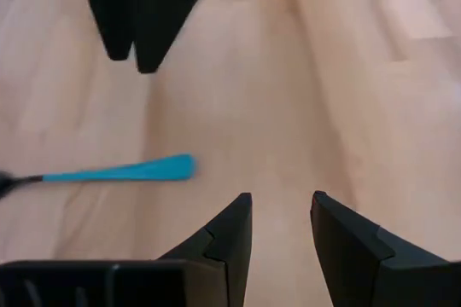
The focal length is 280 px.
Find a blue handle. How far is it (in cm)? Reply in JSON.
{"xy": [173, 167], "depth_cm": 18.4}
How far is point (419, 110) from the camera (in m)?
0.215
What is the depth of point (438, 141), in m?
0.202
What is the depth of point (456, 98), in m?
0.221
